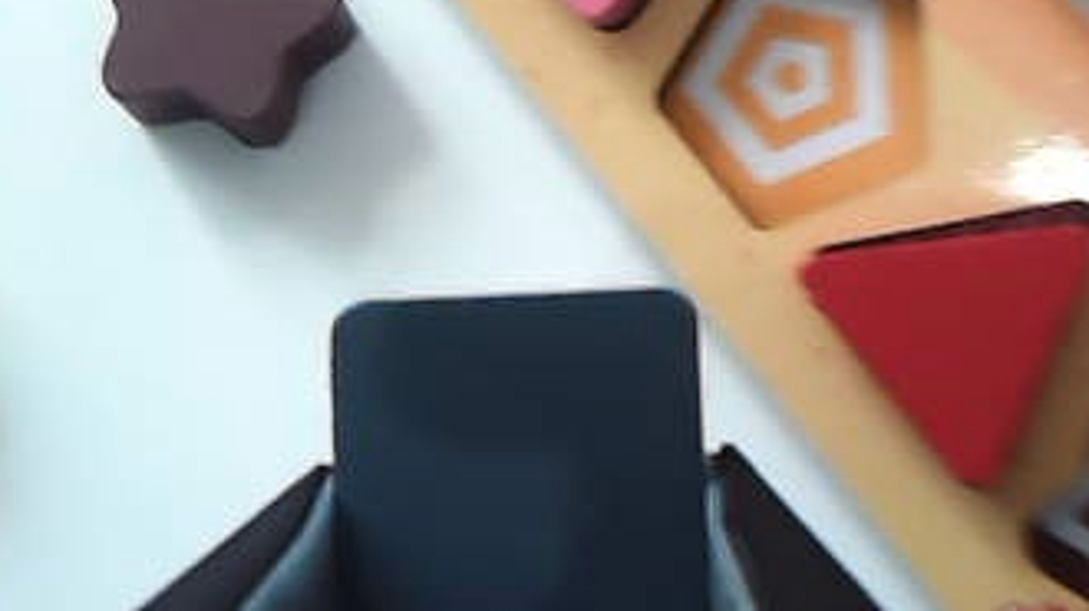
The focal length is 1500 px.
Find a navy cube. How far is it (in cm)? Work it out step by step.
Position in the image: (519, 473)
Endpoints: (332, 491), (705, 476)
Span in the image = √((705 − 332)² + (491 − 476)²) = 373 px
Physical span ≈ 3.2 cm
Distance from the camera = focal length × physical span / span in the image = 1500 × 3.2 / 373 = 12.9 cm
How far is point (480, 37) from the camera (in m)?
0.208
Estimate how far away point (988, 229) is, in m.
0.187
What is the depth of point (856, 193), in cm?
19.6
